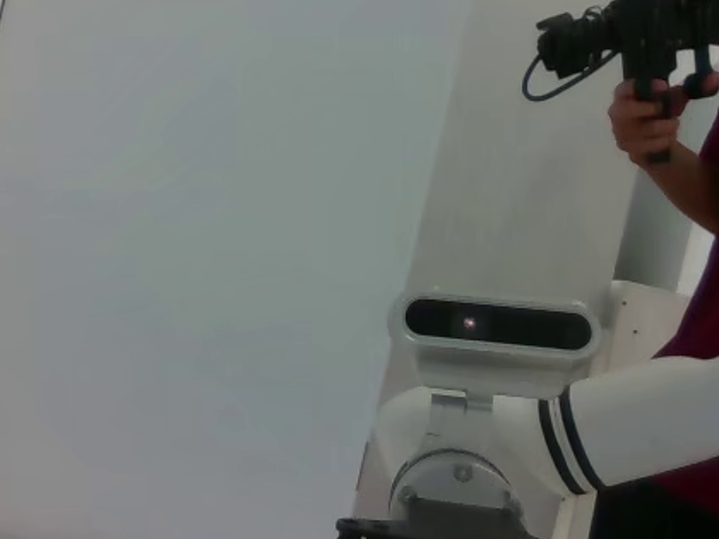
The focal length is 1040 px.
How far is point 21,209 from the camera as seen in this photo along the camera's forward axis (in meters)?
0.870

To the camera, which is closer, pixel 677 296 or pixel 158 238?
pixel 158 238

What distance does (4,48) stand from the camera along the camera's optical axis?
2.857 feet

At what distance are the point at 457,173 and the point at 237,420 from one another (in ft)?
3.777

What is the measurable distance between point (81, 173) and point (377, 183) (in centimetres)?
25.3

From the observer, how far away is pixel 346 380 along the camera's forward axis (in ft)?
2.917

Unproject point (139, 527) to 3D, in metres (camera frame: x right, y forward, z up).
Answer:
(-0.184, 0.873, -0.216)

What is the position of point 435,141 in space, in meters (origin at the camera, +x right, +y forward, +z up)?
(0.065, 0.893, 0.110)

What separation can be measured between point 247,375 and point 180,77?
261mm

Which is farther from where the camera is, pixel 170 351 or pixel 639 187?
pixel 639 187

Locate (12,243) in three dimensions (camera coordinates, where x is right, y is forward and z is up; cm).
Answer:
(-29.3, 86.9, 2.2)

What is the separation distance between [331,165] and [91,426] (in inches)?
11.80

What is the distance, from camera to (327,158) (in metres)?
0.887

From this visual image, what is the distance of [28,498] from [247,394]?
0.201 meters

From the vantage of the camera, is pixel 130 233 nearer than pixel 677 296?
Yes

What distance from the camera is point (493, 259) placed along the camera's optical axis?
6.235 feet

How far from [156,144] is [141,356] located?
0.594 ft

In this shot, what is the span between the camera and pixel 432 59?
89.3 centimetres

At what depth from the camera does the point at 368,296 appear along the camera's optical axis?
891 mm

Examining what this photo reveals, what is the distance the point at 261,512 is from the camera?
2.891ft

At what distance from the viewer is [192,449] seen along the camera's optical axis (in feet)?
2.878
